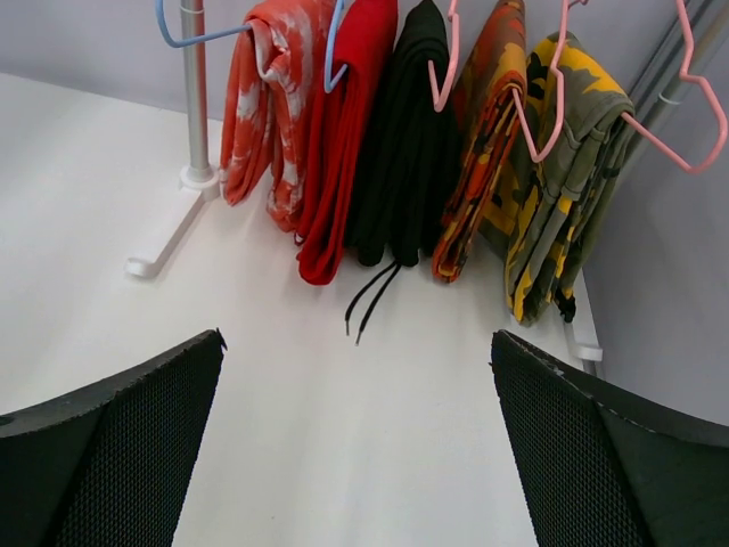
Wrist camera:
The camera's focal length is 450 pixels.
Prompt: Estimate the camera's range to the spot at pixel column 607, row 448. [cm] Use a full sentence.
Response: The spot at pixel column 607, row 448 has a depth from the camera of 8.1 cm.

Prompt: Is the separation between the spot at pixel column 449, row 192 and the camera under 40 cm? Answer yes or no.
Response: no

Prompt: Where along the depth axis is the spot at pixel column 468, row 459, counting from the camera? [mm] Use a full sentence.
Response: The spot at pixel column 468, row 459 sits 453 mm from the camera.

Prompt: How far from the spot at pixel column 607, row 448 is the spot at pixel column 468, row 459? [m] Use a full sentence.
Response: The estimated distance from the spot at pixel column 607, row 448 to the spot at pixel column 468, row 459 is 0.408 m.

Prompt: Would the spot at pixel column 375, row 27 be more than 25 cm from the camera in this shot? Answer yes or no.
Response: yes

